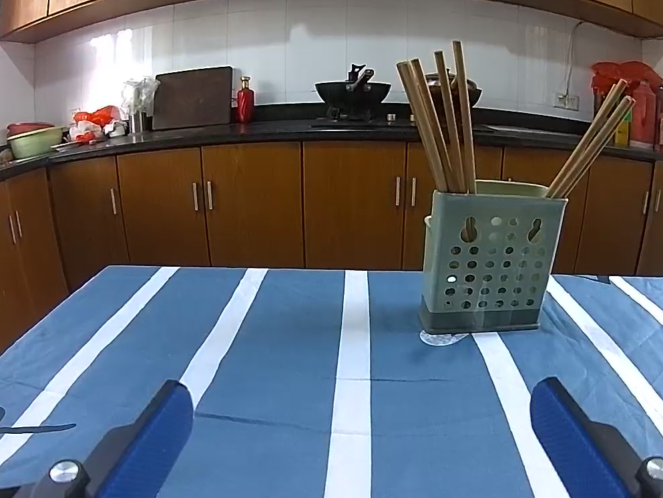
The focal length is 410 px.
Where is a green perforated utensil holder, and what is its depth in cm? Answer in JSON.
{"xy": [489, 243], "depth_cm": 37.2}
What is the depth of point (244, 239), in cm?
154.4
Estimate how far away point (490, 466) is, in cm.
24.4
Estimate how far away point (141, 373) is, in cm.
32.0
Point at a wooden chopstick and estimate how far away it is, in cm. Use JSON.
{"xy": [459, 168], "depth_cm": 33.5}
